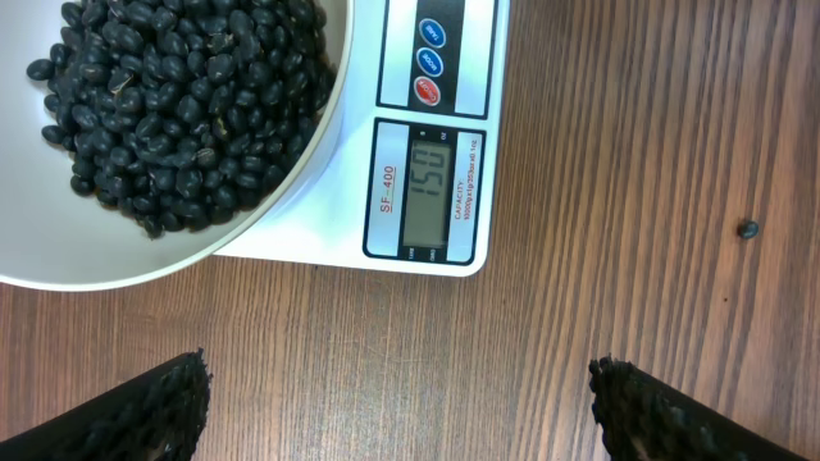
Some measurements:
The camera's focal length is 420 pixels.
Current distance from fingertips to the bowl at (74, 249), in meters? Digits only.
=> 0.136
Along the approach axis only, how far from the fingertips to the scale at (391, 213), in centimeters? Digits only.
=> 11.5
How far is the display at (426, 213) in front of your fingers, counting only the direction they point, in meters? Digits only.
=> 0.117
